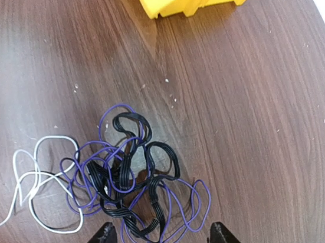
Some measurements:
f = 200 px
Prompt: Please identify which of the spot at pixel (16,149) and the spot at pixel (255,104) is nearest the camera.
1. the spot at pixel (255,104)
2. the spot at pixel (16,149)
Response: 2.

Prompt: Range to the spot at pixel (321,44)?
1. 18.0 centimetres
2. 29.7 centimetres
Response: 2.

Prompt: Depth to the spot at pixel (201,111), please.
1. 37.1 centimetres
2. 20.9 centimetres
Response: 2.

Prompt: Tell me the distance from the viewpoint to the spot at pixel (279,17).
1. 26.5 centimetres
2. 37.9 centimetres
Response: 1.

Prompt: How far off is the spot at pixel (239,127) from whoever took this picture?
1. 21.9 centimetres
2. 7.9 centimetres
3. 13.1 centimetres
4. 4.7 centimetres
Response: 1.

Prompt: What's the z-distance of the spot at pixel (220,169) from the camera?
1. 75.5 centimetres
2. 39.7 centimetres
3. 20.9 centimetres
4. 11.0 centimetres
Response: 3.

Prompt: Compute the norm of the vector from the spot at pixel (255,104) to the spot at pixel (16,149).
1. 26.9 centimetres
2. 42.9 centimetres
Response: 1.

